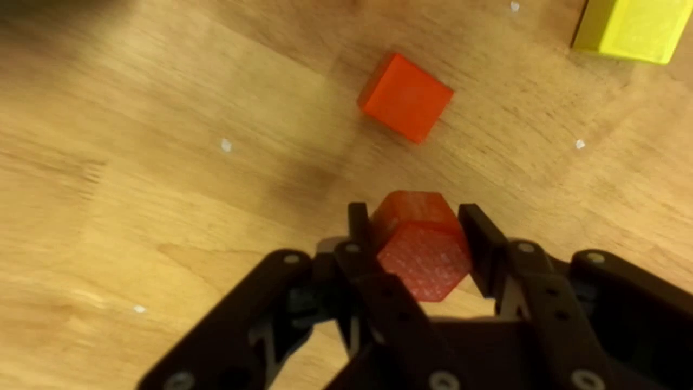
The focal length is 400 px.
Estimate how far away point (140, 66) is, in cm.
16.8
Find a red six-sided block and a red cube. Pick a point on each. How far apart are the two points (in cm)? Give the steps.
Red six-sided block: pixel (425, 262), depth ≈ 14.5 cm
Red cube: pixel (409, 101), depth ≈ 17.1 cm
Gap in the image plane ≈ 6.5 cm
Depth gap = 17.1 - 14.5 = 2.6 cm
Total distance = √(gap in the image plane² + depth gap²) = √(6.5² + 2.6²) = 7.0 cm
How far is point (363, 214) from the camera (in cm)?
15.4
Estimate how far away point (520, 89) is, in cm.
19.3
